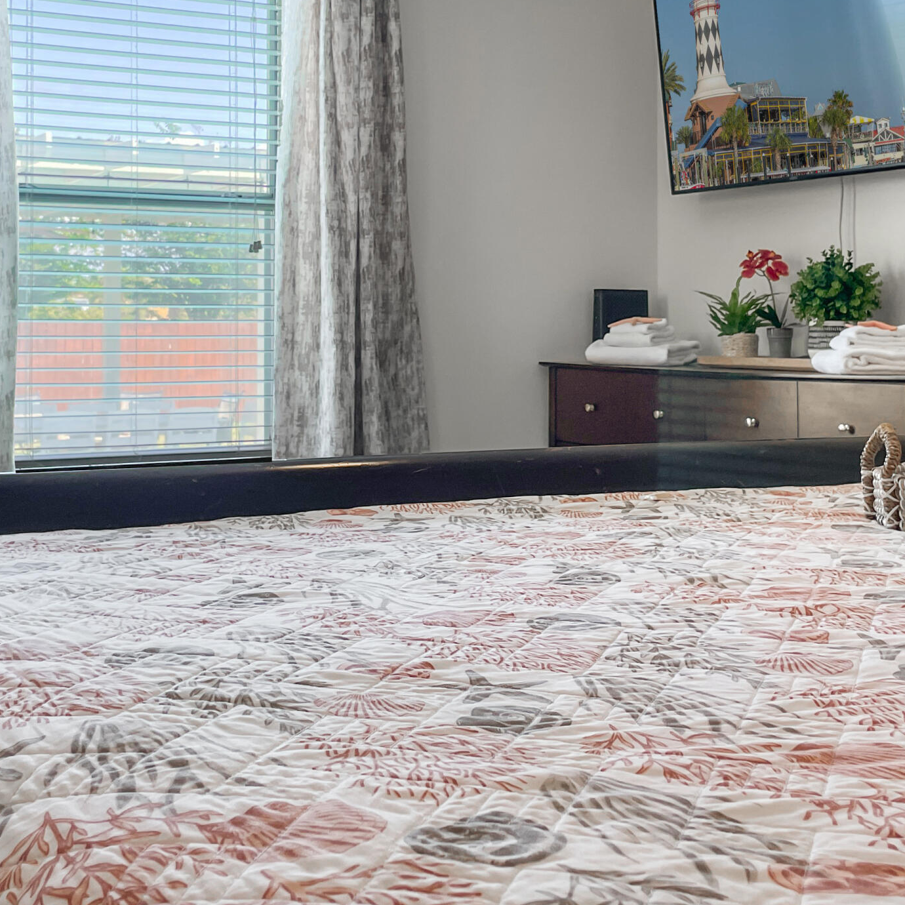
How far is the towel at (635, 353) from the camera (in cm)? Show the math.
Endpoints: (585, 353), (698, 353)
Actual size: about 35.1 cm
Apparent size = 698 - 585 = 113 px
Focal length: about 1480 px
Distance from the camera = focal length * actual size / apparent size = 1480 * 35.1 / 113 = 459.7 cm
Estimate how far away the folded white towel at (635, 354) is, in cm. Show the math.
Endpoints: (585, 354), (698, 352)
Actual size: about 35.0 cm
Apparent size = sqrt((698 - 585)^2 + (354 - 352)^2) = 113 px
Distance from the camera = focal length * actual size / apparent size = 1480 * 35.0 / 113 = 458.4 cm
